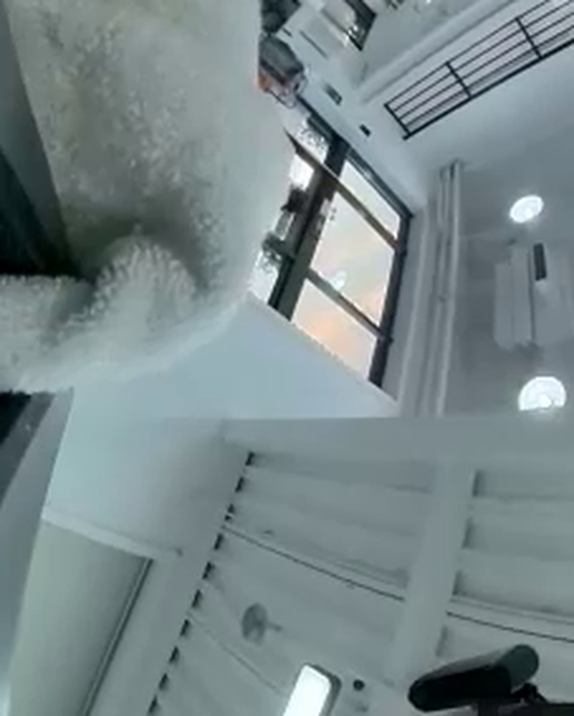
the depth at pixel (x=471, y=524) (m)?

1.44 m.

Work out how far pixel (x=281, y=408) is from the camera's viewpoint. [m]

3.22 m.

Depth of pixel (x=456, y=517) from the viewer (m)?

1.48 m.

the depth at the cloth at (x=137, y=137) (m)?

0.08 m.

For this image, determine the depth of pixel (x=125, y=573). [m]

2.45 m.

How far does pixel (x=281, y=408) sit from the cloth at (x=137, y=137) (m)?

3.18 m.

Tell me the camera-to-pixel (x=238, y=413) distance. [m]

2.97 m.

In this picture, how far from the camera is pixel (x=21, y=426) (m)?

0.07 m.

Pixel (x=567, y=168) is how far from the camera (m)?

3.62 m.

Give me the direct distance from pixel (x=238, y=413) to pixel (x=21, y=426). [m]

2.95 m.

